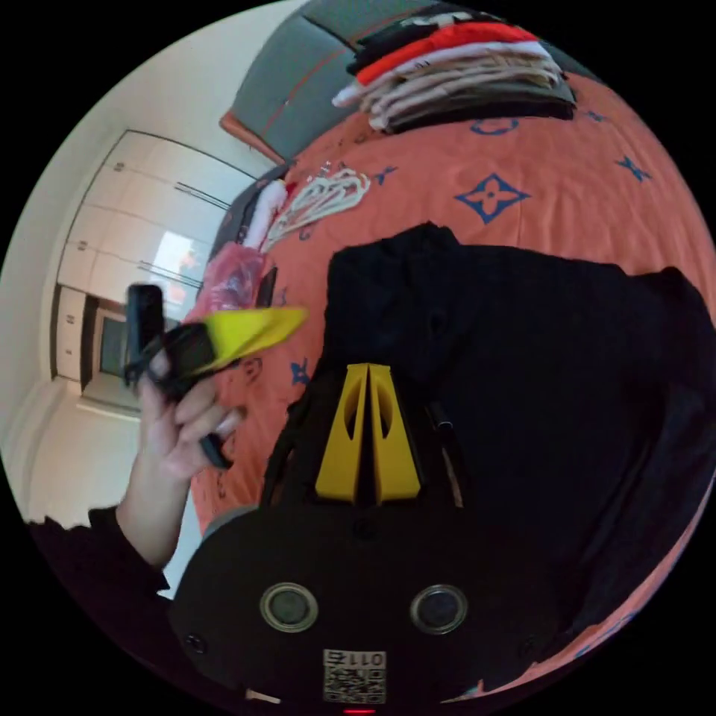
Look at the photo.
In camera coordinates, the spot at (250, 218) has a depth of 66.6 centimeters.
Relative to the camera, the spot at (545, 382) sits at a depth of 10.2 centimeters.
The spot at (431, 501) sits 5.4 centimeters from the camera.
